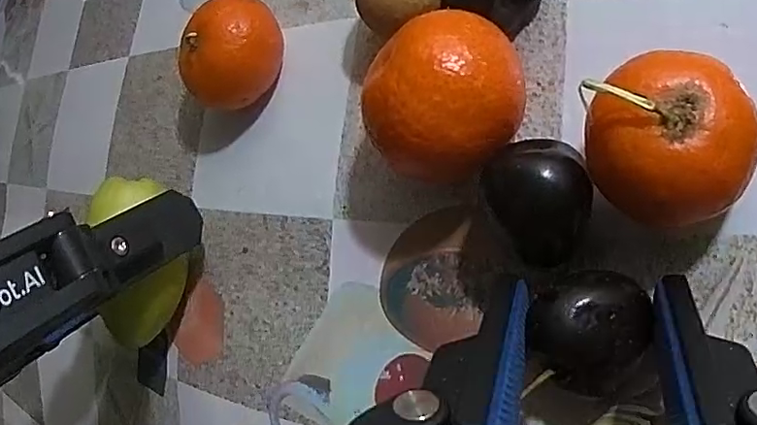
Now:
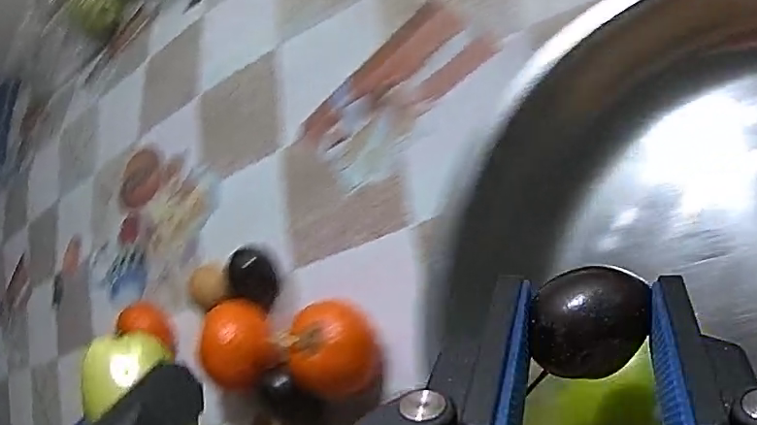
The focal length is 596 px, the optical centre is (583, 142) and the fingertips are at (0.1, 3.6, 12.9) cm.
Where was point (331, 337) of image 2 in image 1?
[711, 117]
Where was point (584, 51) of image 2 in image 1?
out of view
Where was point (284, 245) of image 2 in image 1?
out of view
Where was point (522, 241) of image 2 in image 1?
out of view
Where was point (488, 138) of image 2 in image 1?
out of view
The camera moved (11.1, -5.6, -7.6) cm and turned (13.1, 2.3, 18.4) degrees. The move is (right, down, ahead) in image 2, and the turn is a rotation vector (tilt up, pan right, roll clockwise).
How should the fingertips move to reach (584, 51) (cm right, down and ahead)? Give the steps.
In image 1: out of view, so can't triangulate
Depth by eye ≈ 19.5 cm
Right of the camera = (x - centre x) * depth / focal length = (584 - 583) * 19.5 / 596 = 0.0 cm
Down from the camera = (y - centre y) * depth / focal length = (51 - 142) * 19.5 / 596 = -3.0 cm
Offset = (right, down, depth) - fingertips = (0.0, -3.0, 19.5) - (0.1, 3.6, 12.9) = (-0.1, -6.6, 6.6) cm
Would the fingertips close on that exact spot? no
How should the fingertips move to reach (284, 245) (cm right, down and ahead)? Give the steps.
In image 1: out of view, so can't triangulate
Depth by eye ≈ 24.2 cm
Right of the camera ≈ -13.4 cm
Down from the camera ≈ 4.6 cm
Offset = (right, down, depth) - fingertips = (-13.4, 4.6, 24.2) - (0.1, 3.6, 12.9) = (-13.5, 1.0, 11.3) cm
Would the fingertips close on that exact spot? no
